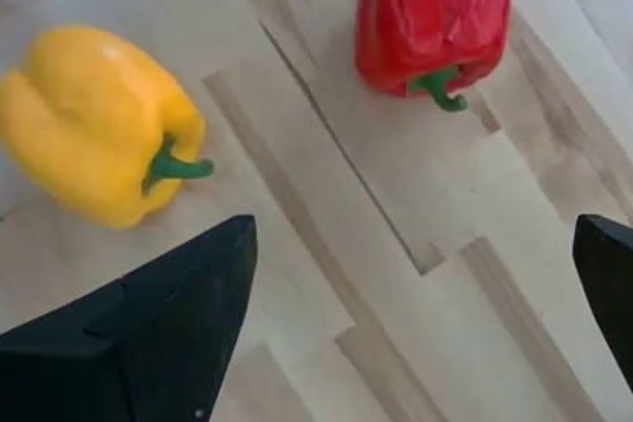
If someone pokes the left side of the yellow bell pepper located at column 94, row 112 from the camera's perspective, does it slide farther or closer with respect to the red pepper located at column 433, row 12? Closer.
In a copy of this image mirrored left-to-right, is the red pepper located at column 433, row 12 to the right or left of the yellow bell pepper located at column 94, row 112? Left.
